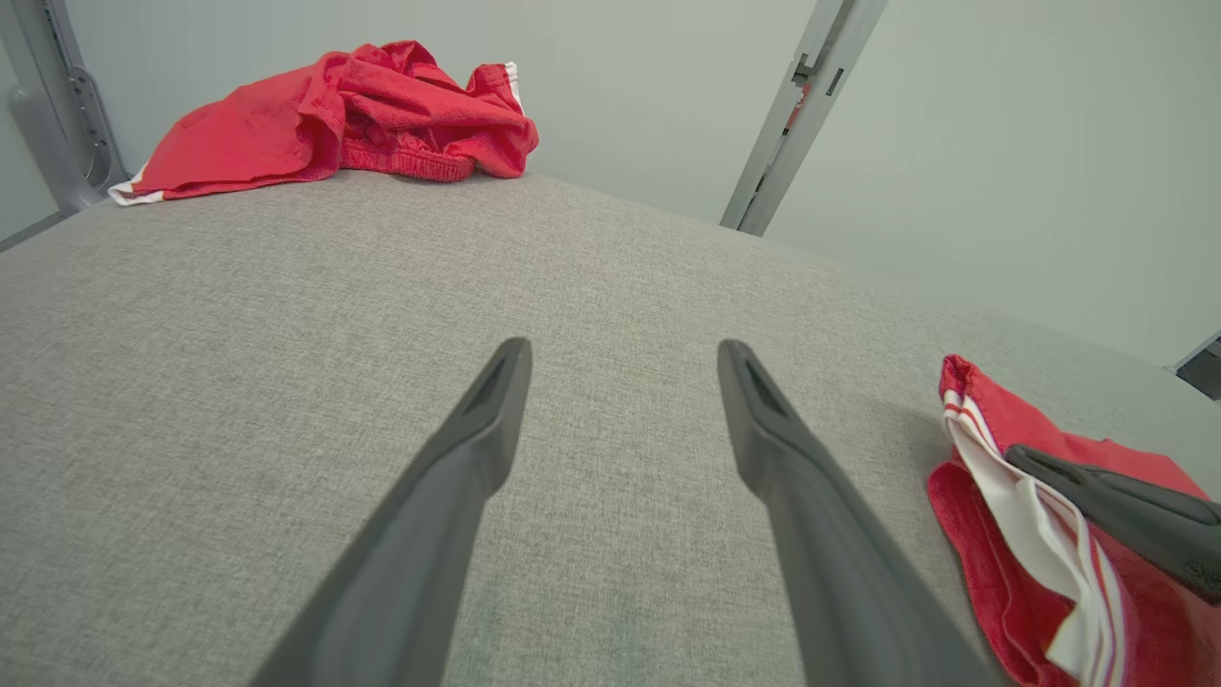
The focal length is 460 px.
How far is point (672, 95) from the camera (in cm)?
62.3
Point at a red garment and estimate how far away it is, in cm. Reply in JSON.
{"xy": [366, 111], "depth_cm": 31.9}
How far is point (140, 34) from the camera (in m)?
0.591
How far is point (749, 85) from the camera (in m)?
0.611
